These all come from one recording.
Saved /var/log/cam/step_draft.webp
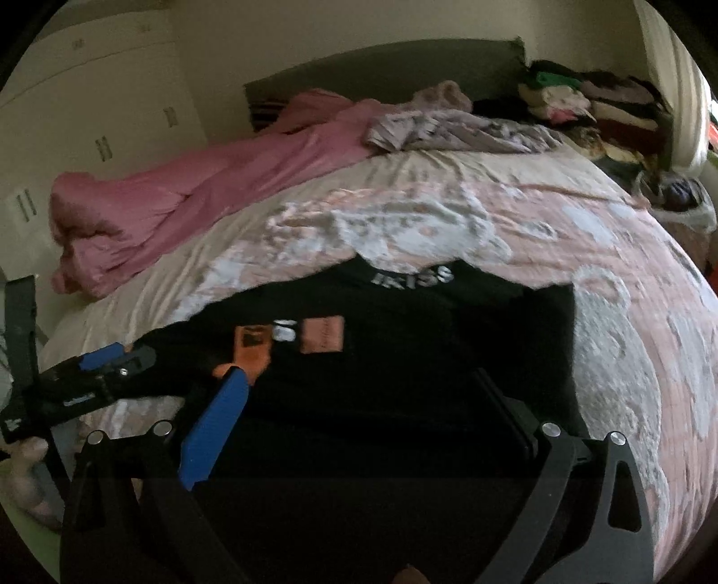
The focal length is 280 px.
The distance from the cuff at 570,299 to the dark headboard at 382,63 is 1935 mm.
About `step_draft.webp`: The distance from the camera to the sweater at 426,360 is 236 mm.
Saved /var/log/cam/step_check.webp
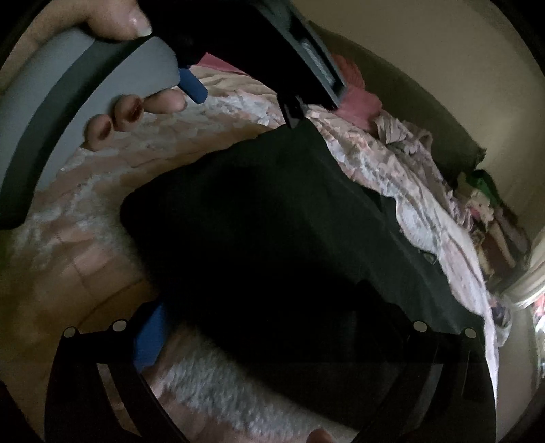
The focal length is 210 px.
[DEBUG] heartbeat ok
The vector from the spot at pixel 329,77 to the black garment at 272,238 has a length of 87 mm.
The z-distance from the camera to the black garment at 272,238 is 107 mm.
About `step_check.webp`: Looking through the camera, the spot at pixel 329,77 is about 81 mm away.
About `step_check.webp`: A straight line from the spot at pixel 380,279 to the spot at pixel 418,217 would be 306 mm long.
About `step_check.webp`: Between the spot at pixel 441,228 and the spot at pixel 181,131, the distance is 631 mm.
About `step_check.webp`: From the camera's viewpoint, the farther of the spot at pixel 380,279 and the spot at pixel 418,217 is the spot at pixel 418,217.
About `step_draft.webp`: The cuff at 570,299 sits 213 mm from the camera.
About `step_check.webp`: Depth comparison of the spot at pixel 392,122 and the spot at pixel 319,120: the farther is the spot at pixel 392,122.
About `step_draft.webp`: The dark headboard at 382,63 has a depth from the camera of 1362 mm.
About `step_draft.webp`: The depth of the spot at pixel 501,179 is 559 mm.
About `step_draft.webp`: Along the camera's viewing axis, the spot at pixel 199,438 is 70 mm out.
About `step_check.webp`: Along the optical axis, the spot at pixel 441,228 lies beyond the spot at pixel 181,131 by 253 mm.
